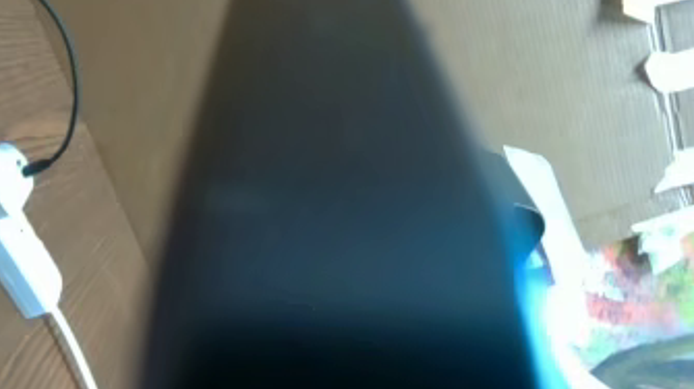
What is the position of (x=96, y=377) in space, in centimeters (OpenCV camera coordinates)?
(-25.8, 18.9, 65.6)

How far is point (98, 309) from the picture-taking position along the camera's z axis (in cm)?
72.2

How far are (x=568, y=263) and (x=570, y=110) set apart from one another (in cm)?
22.7

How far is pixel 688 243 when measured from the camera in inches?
41.18

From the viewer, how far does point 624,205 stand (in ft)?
3.353

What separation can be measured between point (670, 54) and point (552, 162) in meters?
0.197

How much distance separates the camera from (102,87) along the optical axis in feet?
2.954

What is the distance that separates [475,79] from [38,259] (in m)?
0.622

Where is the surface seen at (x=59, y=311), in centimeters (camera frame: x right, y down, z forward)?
(-28.2, 11.4, 62.3)

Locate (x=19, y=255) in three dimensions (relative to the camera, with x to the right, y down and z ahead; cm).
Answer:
(-27.8, 5.1, 53.9)

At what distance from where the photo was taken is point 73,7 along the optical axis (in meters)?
0.869

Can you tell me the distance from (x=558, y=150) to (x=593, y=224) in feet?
0.420

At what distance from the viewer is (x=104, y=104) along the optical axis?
906 millimetres

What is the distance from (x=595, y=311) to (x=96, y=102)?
79.7cm

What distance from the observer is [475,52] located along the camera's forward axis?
3.083ft

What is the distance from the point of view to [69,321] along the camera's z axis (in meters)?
0.641

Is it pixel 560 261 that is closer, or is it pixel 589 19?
pixel 589 19

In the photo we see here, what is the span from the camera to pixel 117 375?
71.2 centimetres

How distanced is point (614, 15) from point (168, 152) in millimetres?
615
